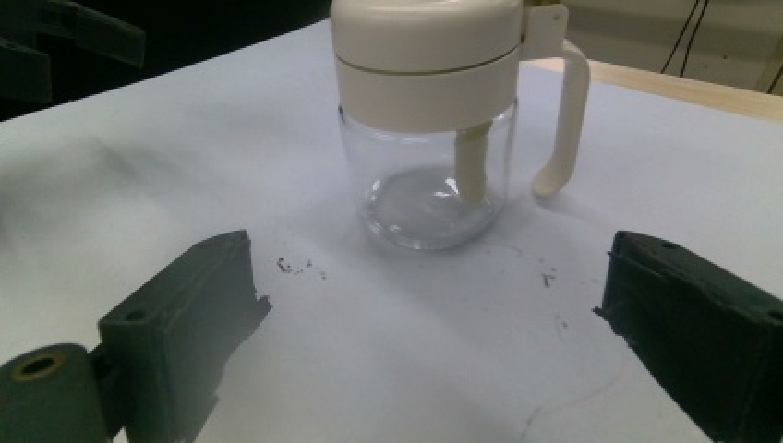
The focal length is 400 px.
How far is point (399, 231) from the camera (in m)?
0.203
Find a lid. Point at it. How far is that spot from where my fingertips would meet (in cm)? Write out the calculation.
Where the fingertips would meet: at (422, 244), depth ~ 11.2 cm
Lid: at (396, 35), depth ~ 13.9 cm
Forward = object depth - fingertip depth = 13.9 - 11.2 = 2.7 cm
Right of the fingertips ~ -0.7 cm
Down from the fingertips ~ -7.1 cm
Total distance = sqrt(forward**2 + right**2 + down**2) = sqrt(2.7**2 + (-0.7)**2 + (-7.1)**2) = 7.6 cm
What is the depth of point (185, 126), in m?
0.341
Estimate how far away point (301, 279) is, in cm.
19.9
